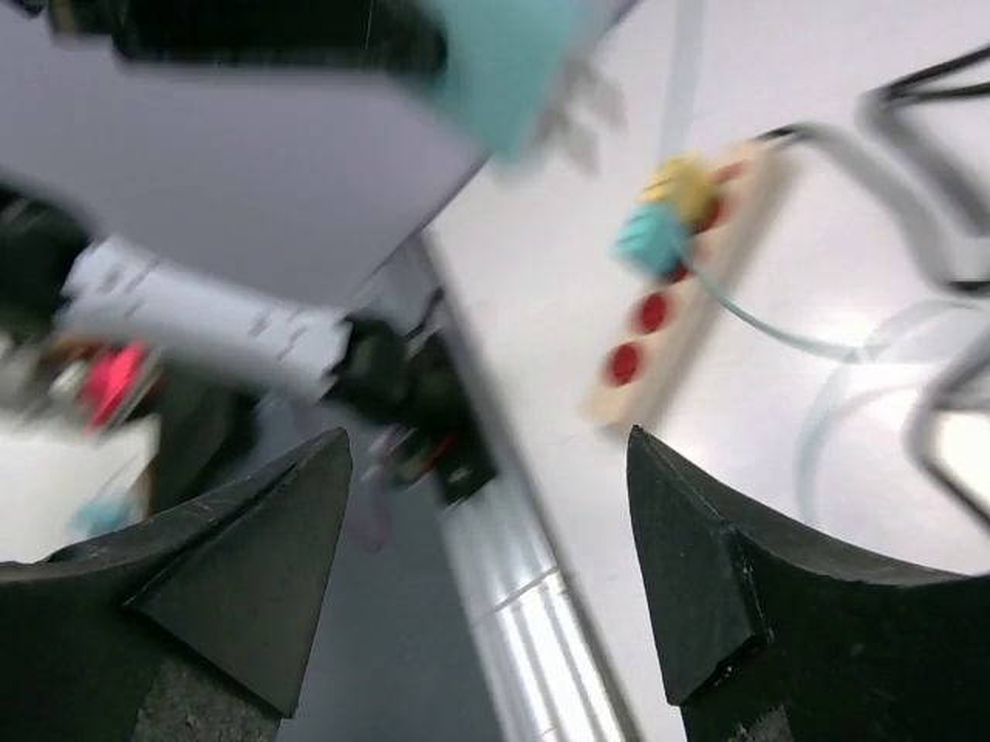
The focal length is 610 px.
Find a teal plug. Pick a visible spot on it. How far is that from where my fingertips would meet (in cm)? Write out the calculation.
Where the fingertips would meet: at (485, 443), depth ≈ 14.9 cm
Teal plug: at (652, 243), depth ≈ 44.2 cm
Forward = object depth − fingertip depth = 44.2 − 14.9 = 29.3 cm
Right of the fingertips ≈ 11.1 cm
Down from the fingertips ≈ -10.9 cm
Distance = √(forward² + right² + down²) = √(29.3² + 11.1² + (-10.9)²) = 33.2 cm
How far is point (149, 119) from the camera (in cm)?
62.2
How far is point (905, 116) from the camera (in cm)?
42.6
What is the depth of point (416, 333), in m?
0.721
